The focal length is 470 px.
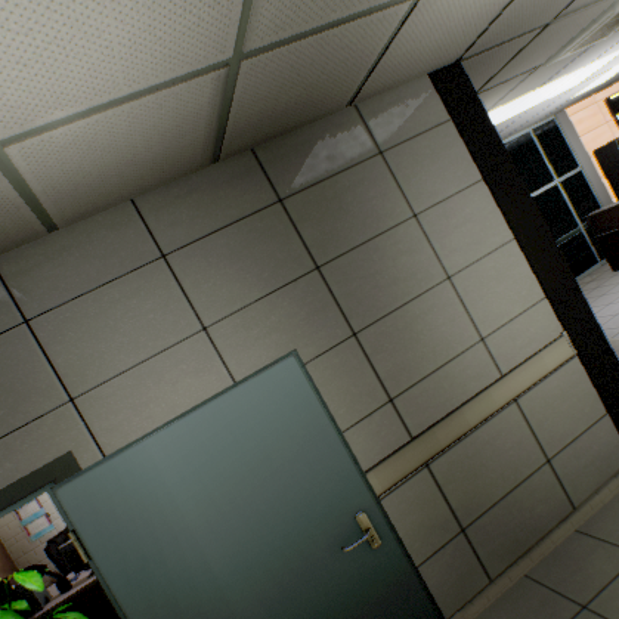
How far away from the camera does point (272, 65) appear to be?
221cm

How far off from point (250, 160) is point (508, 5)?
1.89 metres

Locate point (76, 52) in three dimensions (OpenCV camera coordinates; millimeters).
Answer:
(-729, -796, 1488)

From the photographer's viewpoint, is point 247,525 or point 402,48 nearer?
point 247,525

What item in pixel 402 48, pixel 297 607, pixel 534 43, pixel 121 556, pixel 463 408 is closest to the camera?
pixel 121 556

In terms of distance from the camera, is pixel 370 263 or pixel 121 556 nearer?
pixel 121 556

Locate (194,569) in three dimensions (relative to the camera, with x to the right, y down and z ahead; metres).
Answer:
(-0.62, 1.39, 2.44)

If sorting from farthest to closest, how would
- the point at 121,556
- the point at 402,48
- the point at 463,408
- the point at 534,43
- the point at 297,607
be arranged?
the point at 534,43, the point at 463,408, the point at 402,48, the point at 297,607, the point at 121,556

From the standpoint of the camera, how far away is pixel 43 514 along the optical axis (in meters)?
6.61

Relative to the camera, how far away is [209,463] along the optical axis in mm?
2513

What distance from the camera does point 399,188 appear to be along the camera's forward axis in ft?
10.8

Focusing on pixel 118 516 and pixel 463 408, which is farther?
pixel 463 408

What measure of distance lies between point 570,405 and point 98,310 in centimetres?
325

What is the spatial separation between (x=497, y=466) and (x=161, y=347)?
7.67 ft

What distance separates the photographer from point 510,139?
10.1 m

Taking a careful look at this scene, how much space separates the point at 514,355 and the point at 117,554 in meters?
2.81

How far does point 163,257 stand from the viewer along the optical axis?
277 centimetres

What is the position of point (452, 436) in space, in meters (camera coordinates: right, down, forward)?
(0.93, 0.84, 3.09)

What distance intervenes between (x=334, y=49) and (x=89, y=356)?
2047 mm

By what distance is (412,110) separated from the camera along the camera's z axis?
3433 millimetres

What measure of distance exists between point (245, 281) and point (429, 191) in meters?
1.46

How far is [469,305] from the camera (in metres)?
3.32

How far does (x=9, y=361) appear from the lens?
246 centimetres
